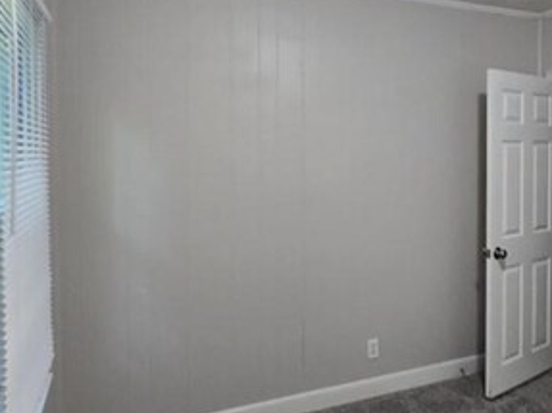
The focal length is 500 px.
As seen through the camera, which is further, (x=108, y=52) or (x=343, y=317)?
(x=343, y=317)

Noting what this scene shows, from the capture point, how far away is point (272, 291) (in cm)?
288

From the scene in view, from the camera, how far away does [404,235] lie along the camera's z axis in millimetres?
3079

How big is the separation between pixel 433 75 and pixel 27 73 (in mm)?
2203

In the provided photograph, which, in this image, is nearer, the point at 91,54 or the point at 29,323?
the point at 29,323

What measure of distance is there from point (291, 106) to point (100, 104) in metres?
0.94

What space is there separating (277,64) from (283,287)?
1234mm

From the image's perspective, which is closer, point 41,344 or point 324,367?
point 41,344

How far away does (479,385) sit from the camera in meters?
3.10

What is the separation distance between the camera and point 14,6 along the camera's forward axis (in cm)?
161

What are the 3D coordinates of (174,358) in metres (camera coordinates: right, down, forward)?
(-0.47, 0.75, 2.76)

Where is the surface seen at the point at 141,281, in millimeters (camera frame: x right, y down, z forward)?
(-619, 349, 2685)

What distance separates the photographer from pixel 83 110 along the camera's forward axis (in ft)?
8.32

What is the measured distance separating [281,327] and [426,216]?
1106 millimetres

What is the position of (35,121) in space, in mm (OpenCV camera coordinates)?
(-850, -325, 2024)

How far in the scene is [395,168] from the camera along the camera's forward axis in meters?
3.02

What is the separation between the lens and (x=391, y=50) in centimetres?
294

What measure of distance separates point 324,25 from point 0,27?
174 centimetres

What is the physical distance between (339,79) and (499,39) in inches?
48.3

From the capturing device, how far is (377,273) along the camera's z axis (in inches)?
120

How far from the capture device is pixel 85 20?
2495mm

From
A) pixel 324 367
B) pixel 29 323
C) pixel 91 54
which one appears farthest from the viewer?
pixel 324 367

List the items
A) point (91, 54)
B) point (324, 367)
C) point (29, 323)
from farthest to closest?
point (324, 367)
point (91, 54)
point (29, 323)
